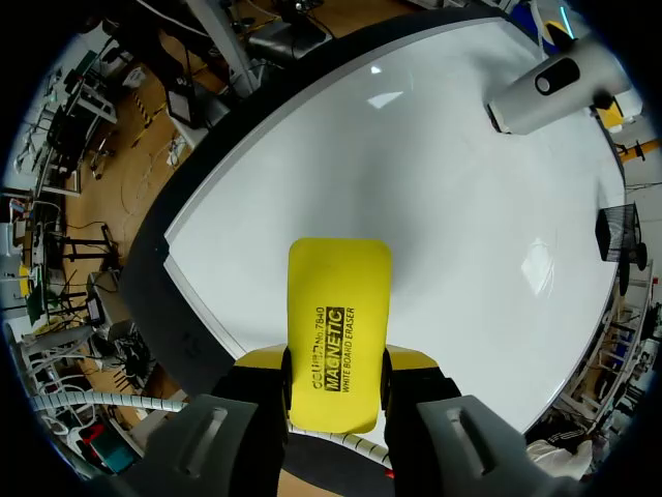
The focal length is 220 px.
(1) How much further away from here is point (399,239) than the eraser at (340,300) (meters)?
Solution: About 0.085 m
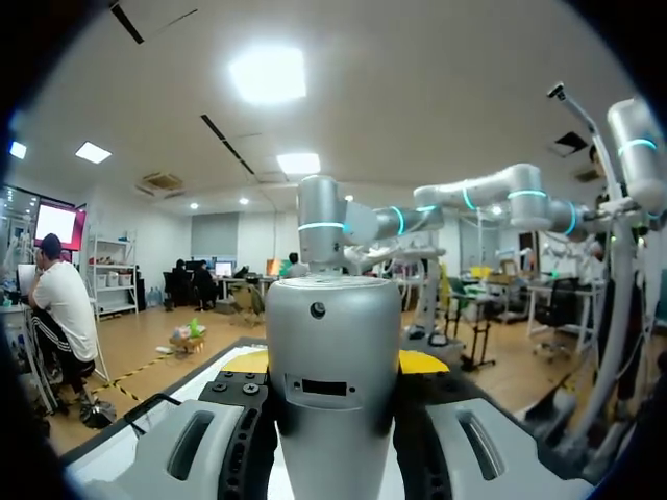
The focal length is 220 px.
(2) How much further away from here is point (183,248) than the probe at (335,345) (meters)?
Solution: About 4.772 m
